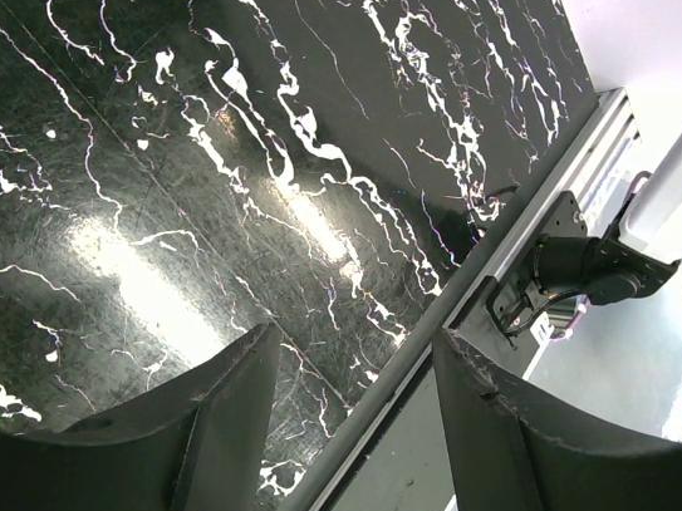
the surface at <539, 226> camera depth (centimetres): 54
the surface at <580, 45> camera depth (centimetres): 61
the surface at <425, 40> camera depth (centimetres): 45
